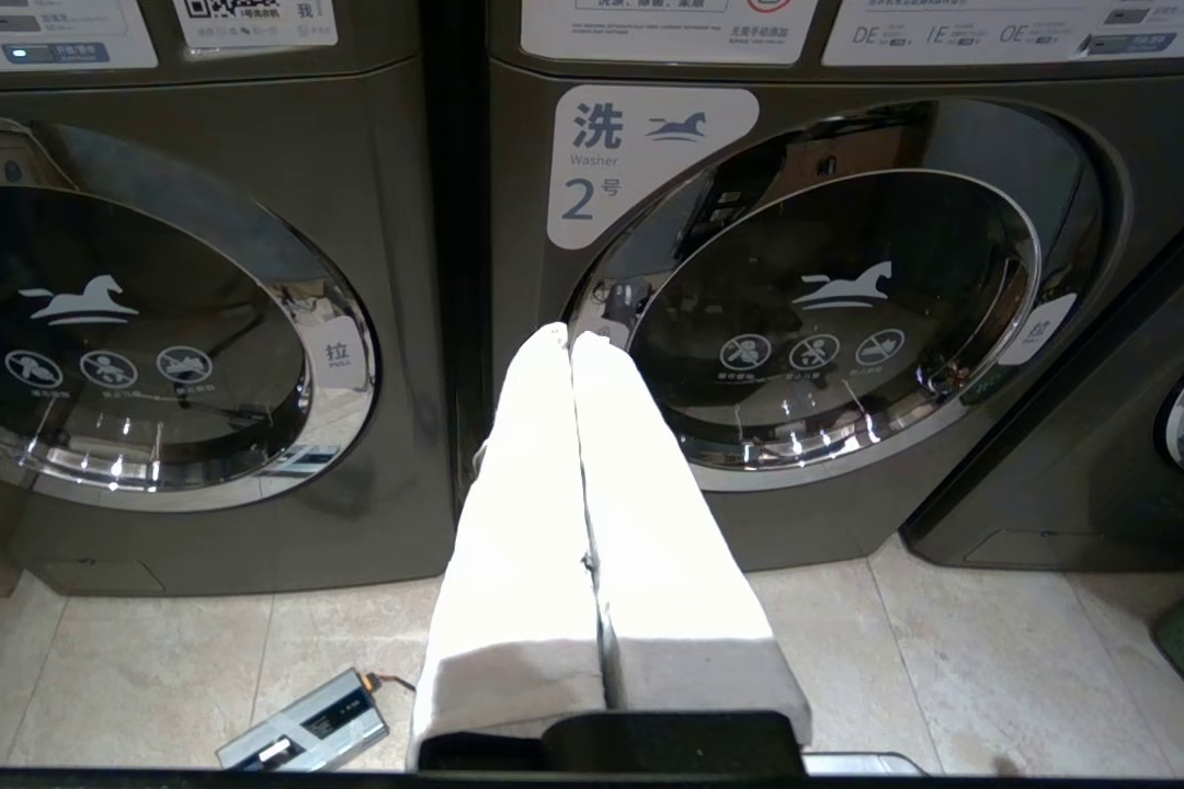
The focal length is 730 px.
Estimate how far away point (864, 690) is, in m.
1.090
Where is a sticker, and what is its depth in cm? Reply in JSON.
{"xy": [637, 133], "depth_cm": 53.8}
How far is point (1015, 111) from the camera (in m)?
0.545
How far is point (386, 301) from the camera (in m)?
0.687
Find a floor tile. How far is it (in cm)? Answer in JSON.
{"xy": [1022, 694], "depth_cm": 109.0}
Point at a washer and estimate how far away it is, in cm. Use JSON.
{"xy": [837, 195], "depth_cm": 61.0}
